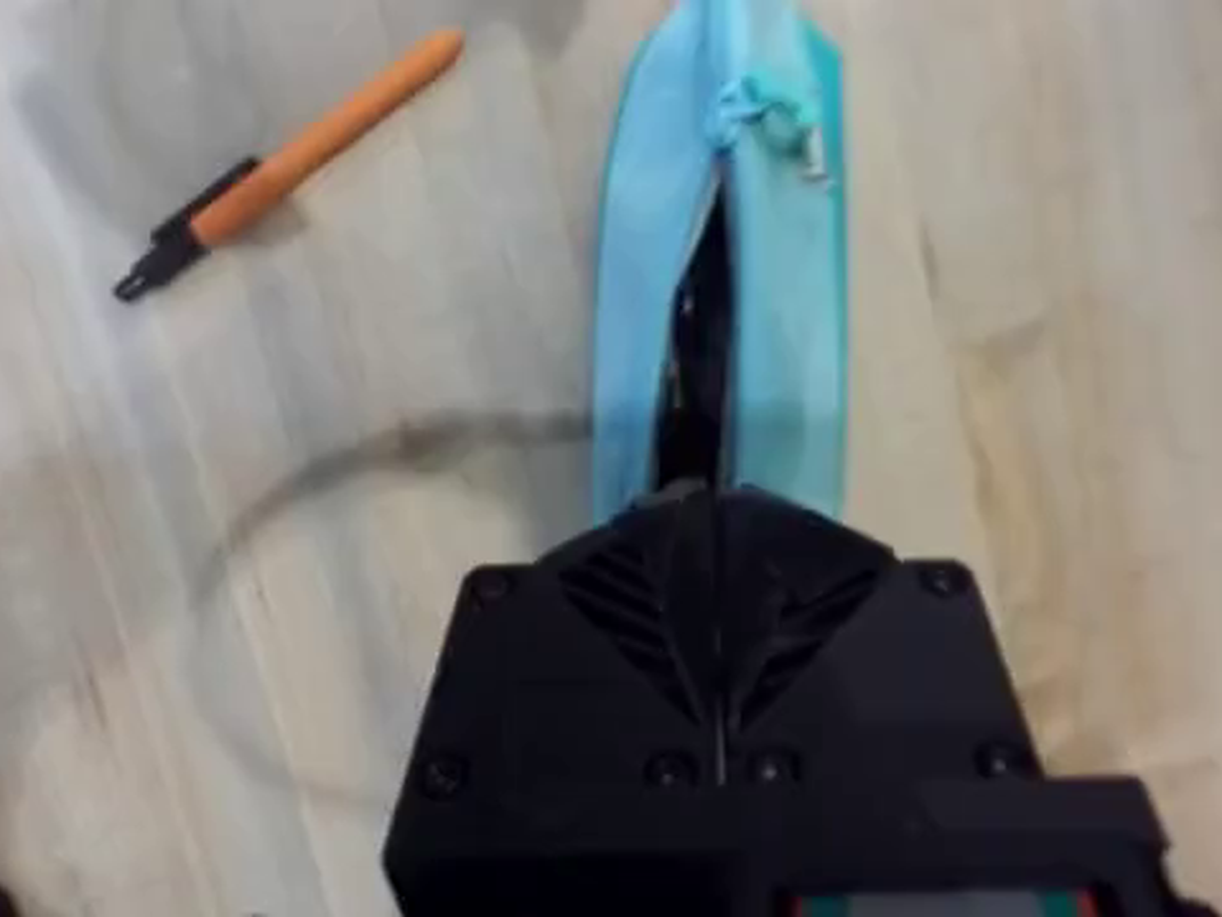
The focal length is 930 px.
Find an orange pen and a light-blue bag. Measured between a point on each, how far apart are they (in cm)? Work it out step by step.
Orange pen: pixel (255, 187), depth ≈ 31.3 cm
Light-blue bag: pixel (731, 105), depth ≈ 25.0 cm
Offset across the image ≈ 15.9 cm
Depth offset = 31.3 - 25.0 = 6.3 cm
Total distance = √(offset across the image² + depth offset²) = √(15.9² + 6.3²) = 17.1 cm
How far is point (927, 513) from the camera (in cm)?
37.8
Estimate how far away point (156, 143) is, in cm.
31.3
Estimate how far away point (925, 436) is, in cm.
37.5
